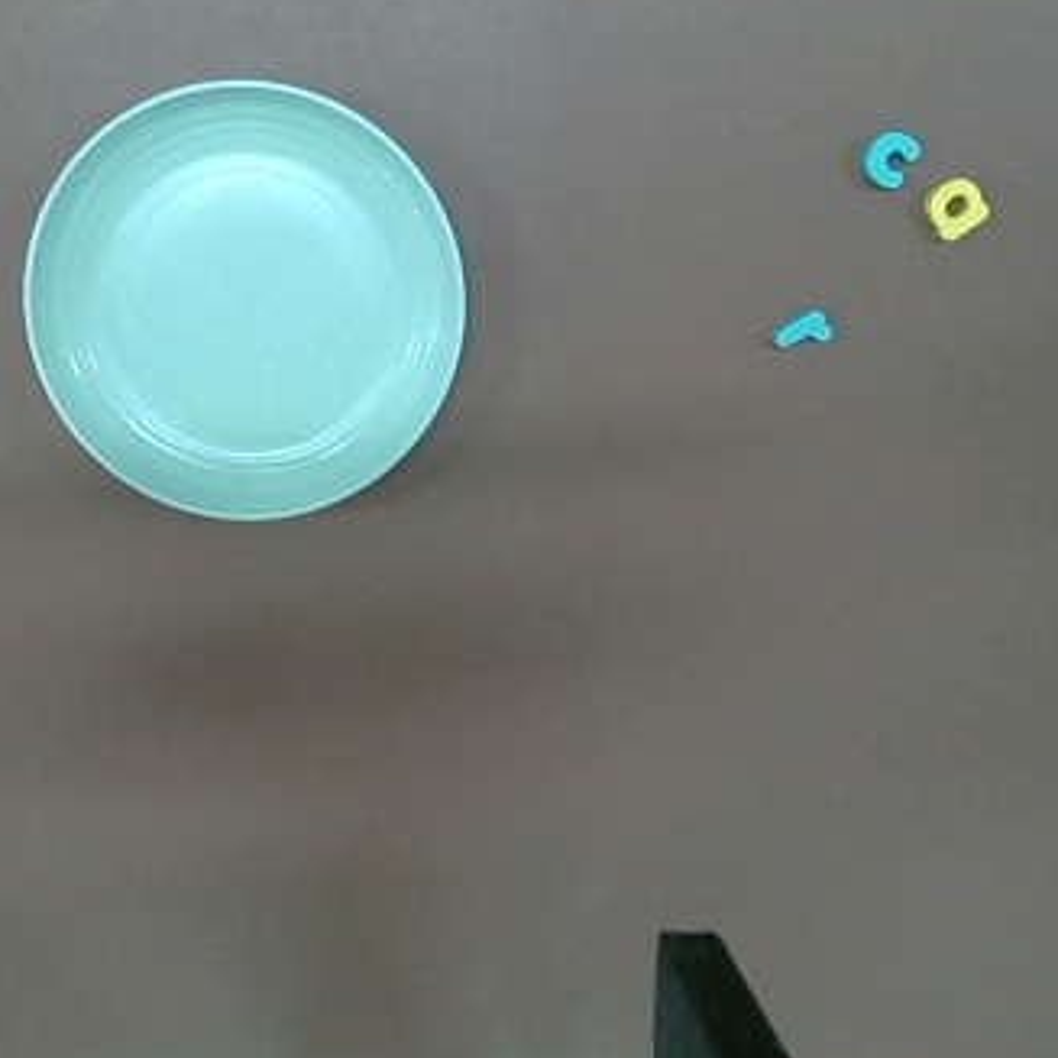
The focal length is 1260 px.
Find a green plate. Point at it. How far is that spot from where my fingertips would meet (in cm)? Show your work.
Where the fingertips would meet: pixel (290, 960), depth ~ 16.4 cm
Green plate: pixel (247, 292), depth ~ 58.4 cm
Forward = object depth - fingertip depth = 58.4 - 16.4 = 42.0 cm
Right of the fingertips ~ -4.6 cm
Down from the fingertips ~ -15.2 cm
Straight-line distance = sqrt(forward**2 + right**2 + down**2) = sqrt(42.0**2 + (-4.6)**2 + (-15.2)**2) = 44.9 cm
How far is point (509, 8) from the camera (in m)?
0.561
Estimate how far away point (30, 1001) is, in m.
0.684
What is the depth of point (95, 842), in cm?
66.0
